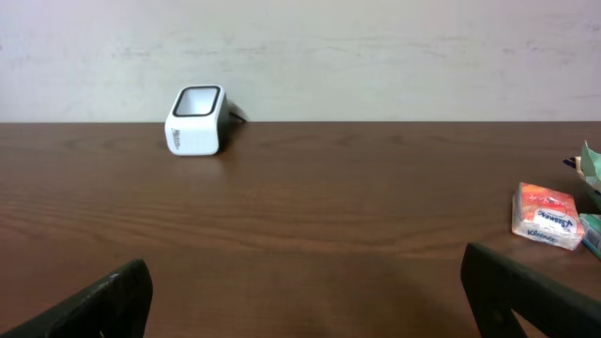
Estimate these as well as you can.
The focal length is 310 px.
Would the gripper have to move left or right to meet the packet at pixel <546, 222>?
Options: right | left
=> right
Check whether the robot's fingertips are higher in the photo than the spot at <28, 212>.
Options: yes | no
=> no
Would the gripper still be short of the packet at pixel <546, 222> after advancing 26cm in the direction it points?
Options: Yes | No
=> No
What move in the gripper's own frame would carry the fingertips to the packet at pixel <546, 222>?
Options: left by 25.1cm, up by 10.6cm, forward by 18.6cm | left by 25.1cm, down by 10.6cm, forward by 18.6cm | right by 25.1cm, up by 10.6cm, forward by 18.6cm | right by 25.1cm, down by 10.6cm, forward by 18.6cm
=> right by 25.1cm, down by 10.6cm, forward by 18.6cm
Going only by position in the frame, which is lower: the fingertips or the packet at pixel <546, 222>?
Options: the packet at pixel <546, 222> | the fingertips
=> the fingertips
